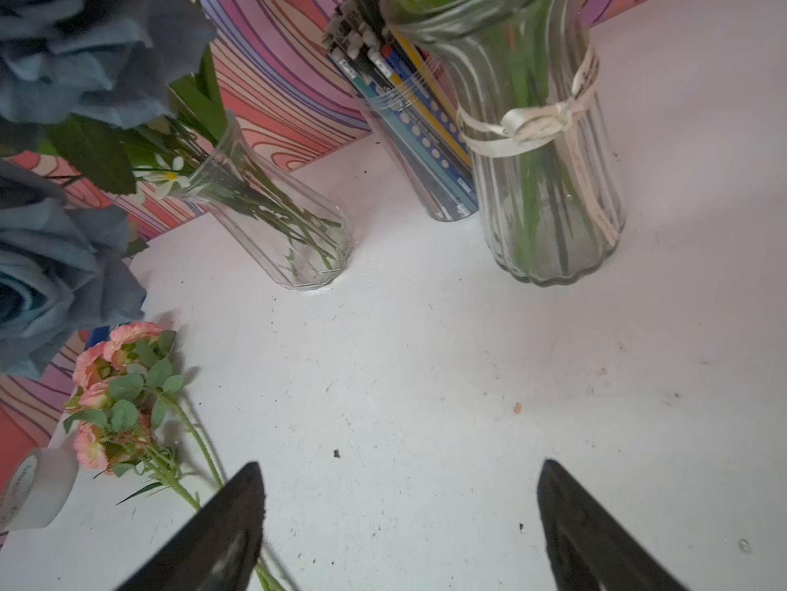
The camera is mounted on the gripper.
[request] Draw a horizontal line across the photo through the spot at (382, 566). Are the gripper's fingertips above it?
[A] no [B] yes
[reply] B
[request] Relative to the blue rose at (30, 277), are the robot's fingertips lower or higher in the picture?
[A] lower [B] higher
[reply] A
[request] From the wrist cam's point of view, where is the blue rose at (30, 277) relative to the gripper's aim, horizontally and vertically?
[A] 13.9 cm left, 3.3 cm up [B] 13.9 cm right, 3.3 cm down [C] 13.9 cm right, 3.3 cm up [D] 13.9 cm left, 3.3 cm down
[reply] A
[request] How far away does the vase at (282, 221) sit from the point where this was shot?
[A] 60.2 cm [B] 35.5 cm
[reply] B
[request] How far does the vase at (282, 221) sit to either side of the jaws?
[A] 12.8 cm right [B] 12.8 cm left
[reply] B
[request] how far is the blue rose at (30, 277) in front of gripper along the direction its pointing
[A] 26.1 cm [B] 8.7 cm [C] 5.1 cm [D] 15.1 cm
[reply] C
